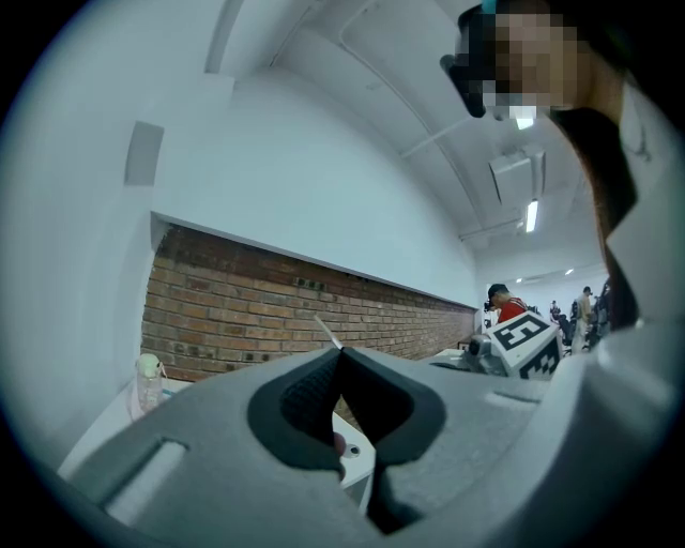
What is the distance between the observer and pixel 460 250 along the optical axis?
2777 millimetres

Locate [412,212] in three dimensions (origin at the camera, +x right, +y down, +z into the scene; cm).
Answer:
(74.9, -64.4, 159.7)

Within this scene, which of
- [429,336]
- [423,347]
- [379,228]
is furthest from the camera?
[429,336]

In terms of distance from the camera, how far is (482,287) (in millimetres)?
3595

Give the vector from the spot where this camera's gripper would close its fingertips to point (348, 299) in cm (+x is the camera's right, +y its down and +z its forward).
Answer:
(3.0, 12.9, 97.1)

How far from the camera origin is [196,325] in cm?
54.7

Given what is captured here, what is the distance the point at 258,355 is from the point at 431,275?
174.0 cm

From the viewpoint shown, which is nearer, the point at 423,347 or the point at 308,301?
the point at 308,301

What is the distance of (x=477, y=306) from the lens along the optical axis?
3424mm

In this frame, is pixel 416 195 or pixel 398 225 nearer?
pixel 398 225

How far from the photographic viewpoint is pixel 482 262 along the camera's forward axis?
372.4 cm

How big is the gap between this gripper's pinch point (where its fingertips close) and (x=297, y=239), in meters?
0.72

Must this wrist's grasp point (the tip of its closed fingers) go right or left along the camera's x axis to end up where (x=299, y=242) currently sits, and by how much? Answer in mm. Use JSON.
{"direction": "left", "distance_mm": 220}

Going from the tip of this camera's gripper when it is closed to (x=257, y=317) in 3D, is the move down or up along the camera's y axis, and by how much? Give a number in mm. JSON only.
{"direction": "down", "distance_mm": 168}

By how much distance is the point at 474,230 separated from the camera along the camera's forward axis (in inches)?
117.20

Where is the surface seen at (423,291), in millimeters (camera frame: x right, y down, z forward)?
(793, 191, 1490)

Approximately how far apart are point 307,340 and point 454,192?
303.8 centimetres

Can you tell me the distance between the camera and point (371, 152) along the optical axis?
1327 mm

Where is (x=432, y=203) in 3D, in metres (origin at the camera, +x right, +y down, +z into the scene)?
(1.343, -1.023, 2.122)

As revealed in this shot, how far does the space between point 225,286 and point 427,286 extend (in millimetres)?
1684

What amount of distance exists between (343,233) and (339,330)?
0.60 m

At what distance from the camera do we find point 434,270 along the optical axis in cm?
171.7

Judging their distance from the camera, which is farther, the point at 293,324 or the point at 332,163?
the point at 332,163

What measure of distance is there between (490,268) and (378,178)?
174.99 inches

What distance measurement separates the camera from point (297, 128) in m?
0.83

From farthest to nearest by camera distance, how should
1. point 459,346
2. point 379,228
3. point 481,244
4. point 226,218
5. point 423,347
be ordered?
point 481,244 → point 459,346 → point 423,347 → point 379,228 → point 226,218

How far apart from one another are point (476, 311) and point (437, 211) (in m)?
3.28
